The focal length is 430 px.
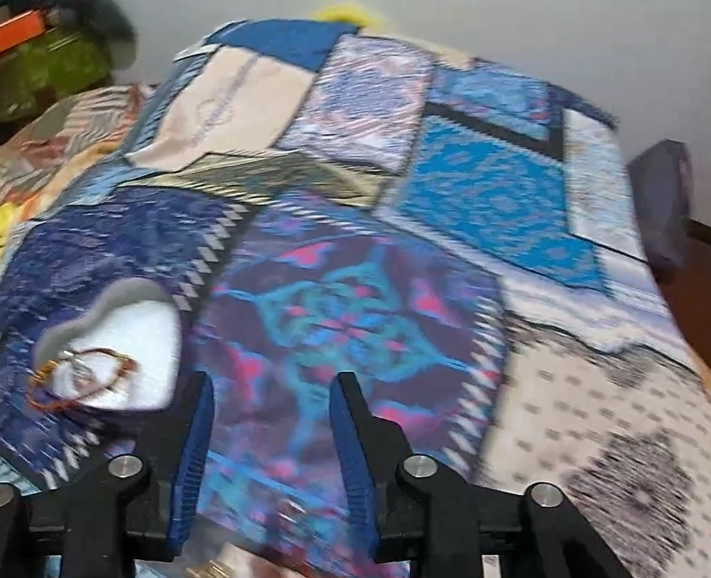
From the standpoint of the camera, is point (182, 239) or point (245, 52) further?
point (245, 52)

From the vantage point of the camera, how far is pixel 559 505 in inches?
2.81

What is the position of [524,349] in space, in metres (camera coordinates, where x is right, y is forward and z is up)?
(0.111, 0.260, -0.038)

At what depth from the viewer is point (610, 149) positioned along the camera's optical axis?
574 mm

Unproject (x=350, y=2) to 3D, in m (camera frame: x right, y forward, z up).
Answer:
(0.029, 1.156, 0.912)

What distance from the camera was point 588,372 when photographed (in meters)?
0.262

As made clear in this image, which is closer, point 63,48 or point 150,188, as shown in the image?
point 150,188

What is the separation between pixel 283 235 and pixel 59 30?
1542 millimetres

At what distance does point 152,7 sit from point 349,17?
763 mm

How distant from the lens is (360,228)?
0.326 metres

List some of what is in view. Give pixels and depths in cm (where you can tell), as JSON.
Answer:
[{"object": "bracelet", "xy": [86, 377]}, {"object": "box", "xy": [135, 349], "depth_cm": 22.8}]

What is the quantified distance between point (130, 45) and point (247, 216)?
161.9 centimetres

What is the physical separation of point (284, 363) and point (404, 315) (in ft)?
0.269

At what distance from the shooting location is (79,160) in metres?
0.540

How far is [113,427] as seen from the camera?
0.206 meters

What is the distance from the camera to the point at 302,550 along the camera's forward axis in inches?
7.46

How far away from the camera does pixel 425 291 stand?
0.956ft

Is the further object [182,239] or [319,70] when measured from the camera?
[319,70]
